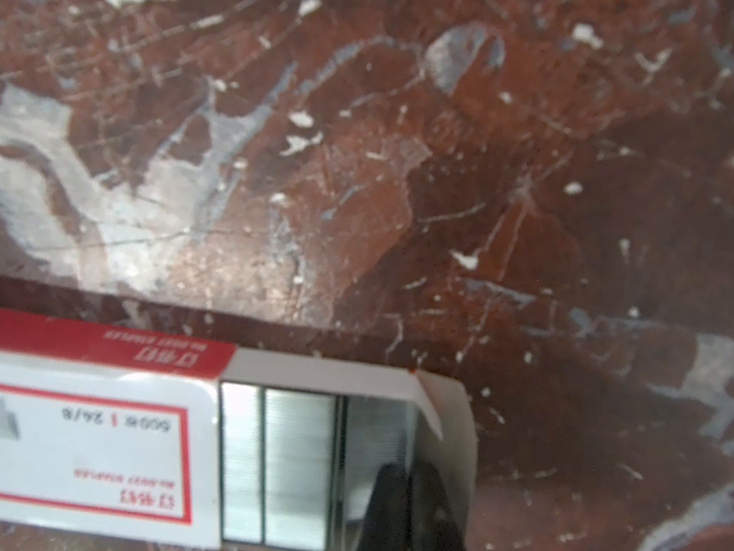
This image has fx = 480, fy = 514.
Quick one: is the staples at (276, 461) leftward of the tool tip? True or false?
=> true
